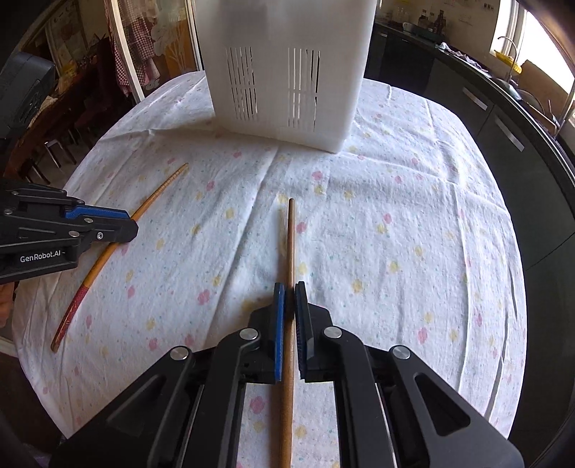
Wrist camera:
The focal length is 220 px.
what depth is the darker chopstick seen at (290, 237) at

15cm

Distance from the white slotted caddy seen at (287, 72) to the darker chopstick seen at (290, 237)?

13cm

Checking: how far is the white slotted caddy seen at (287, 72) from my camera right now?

13cm

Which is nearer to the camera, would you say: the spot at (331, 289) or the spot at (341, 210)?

the spot at (331, 289)

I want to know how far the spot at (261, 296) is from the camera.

13cm

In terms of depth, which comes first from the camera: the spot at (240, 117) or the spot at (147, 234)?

the spot at (147, 234)

